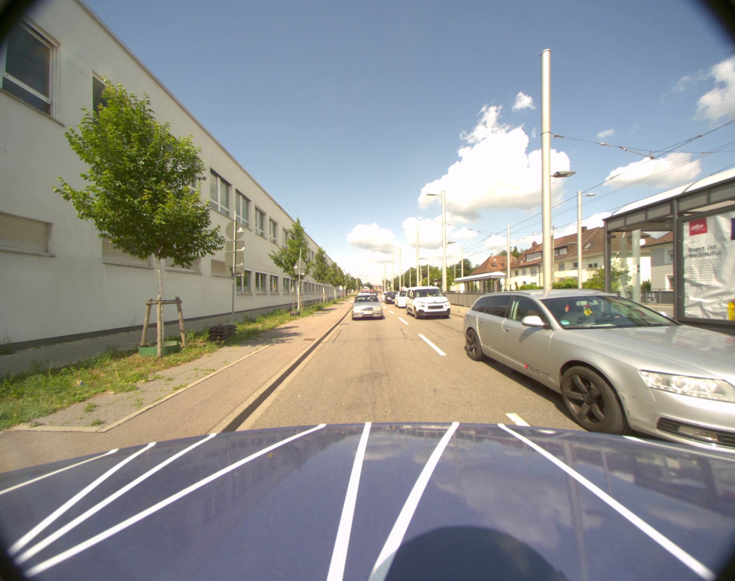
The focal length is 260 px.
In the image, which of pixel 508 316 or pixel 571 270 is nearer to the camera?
pixel 508 316

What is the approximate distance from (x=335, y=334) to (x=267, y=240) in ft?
49.6

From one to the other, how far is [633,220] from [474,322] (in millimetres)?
3952

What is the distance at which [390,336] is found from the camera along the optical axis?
30.7ft

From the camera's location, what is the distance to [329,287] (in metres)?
60.9

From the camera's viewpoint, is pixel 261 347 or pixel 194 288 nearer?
pixel 261 347

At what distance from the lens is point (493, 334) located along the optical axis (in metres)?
4.53

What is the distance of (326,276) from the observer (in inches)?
1158

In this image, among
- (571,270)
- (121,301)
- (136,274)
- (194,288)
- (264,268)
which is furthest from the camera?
(571,270)

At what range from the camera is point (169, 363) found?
18.2ft

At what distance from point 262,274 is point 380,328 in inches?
531

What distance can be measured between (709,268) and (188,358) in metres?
10.1

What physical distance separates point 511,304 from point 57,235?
37.1 feet

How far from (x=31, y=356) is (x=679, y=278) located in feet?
46.1

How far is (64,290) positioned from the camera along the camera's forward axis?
7201mm

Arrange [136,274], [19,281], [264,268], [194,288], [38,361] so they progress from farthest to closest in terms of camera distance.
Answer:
[264,268], [194,288], [136,274], [19,281], [38,361]

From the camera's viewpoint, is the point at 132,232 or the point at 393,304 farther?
the point at 393,304

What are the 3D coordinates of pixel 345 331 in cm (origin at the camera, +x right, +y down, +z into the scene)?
(-97, 178, 1134)

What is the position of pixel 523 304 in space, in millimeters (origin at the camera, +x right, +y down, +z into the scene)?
(2598, 227, 4297)

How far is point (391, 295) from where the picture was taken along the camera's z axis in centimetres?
3102

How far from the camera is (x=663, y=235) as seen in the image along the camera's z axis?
5974mm

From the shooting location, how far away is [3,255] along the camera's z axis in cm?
597

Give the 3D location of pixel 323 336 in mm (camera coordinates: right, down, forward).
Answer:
(-1582, 1655, 9330)
